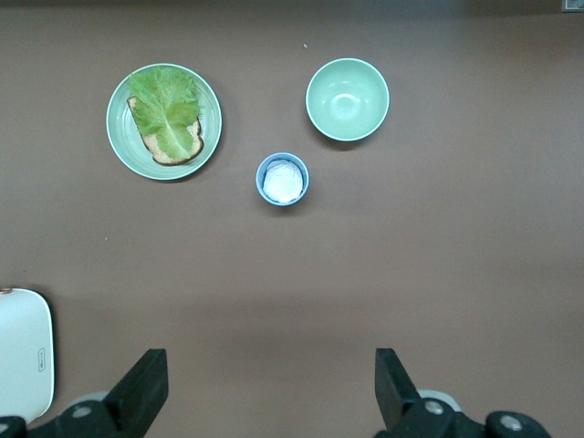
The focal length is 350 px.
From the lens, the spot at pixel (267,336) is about 25 inches away.
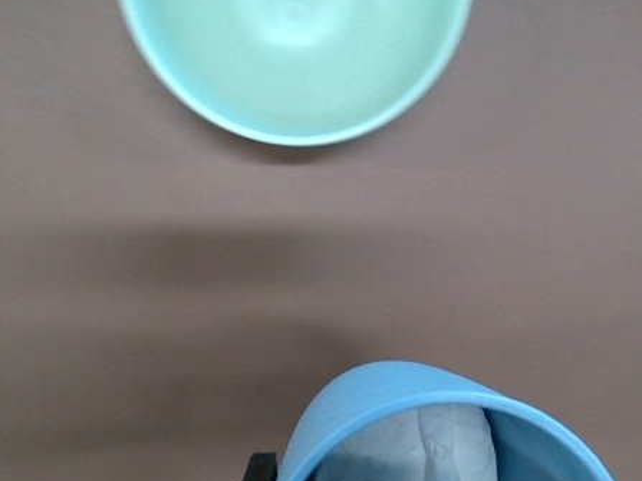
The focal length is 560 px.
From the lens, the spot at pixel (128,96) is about 10 inches away.
